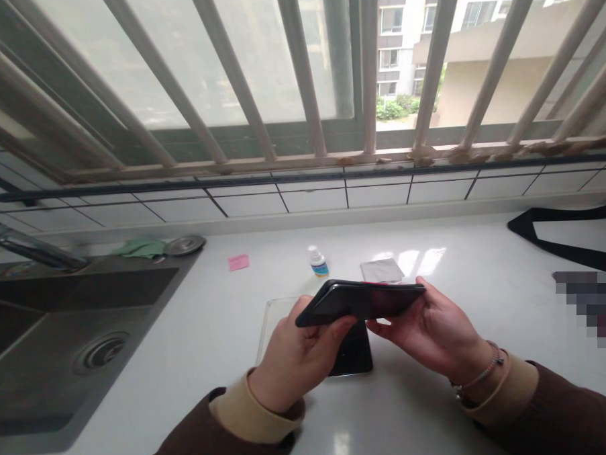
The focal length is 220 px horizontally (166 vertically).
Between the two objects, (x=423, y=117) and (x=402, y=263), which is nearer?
(x=423, y=117)

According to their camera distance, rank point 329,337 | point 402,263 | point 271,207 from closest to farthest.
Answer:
point 329,337 < point 402,263 < point 271,207

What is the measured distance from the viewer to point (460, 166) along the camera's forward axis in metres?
0.41

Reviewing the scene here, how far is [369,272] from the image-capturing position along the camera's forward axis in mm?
412

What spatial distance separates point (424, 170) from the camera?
421 millimetres

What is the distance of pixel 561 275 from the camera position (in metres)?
0.29

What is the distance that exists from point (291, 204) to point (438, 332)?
43.8 centimetres

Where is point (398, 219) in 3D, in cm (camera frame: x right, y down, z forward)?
(24.5, -2.7, 51.3)

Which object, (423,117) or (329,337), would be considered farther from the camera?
(423,117)

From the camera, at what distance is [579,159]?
35.0 cm

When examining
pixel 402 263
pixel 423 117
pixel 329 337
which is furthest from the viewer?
pixel 402 263

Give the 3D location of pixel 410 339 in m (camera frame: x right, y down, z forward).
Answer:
(0.136, 0.192, 0.244)

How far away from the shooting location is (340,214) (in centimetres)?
53.9

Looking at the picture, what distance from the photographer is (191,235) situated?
63.1cm

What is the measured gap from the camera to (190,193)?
544mm

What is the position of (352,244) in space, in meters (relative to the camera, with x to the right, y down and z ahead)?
(0.122, 0.056, 0.513)

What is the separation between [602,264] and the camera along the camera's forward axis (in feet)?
0.93

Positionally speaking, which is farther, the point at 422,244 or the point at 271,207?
the point at 271,207

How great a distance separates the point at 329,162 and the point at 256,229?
0.28 metres

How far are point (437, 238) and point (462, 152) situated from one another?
0.820 ft

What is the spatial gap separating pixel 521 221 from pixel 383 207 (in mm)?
334

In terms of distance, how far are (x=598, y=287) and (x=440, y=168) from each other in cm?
39.4

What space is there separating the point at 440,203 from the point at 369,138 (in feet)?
0.89
